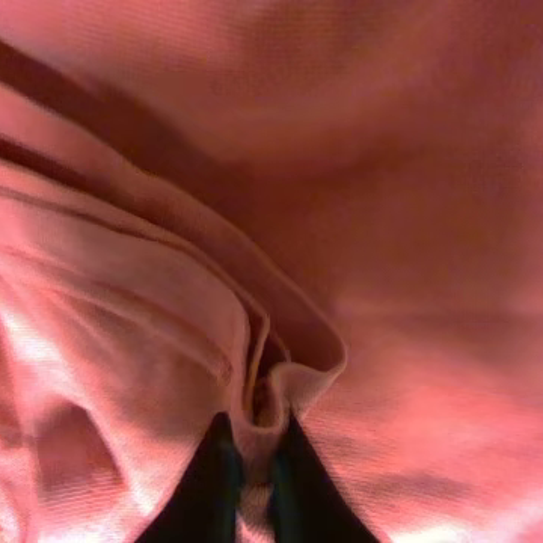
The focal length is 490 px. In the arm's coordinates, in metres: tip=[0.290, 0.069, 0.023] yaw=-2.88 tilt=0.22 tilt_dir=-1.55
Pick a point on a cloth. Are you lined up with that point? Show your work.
Cloth: pixel (156, 213)
Spot straight below the gripper: (245, 397)
Gap right in the image ≈ -0.018 m
Gap up in the image ≈ 0.043 m
Image right, in the arm's axes = (cos(yaw), sin(yaw)) = (cos(-2.88), sin(-2.88)) = (-0.966, -0.259)
Image up, in the arm's axes = (-sin(yaw), cos(yaw)) = (0.259, -0.966)
Move = gap right × image right + gap up × image up = -0.018 × (-0.966, -0.259) + 0.043 × (0.259, -0.966) = (0.029, -0.037) m
New position = tip + move = (0.290, 0.069) + (0.029, -0.037) = (0.319, 0.032) m
Distance to move = √(0.029² + (-0.037)²) = 0.047 m
Lined up (within 0.02 m)? 0.047 ≥ 0.02, so no
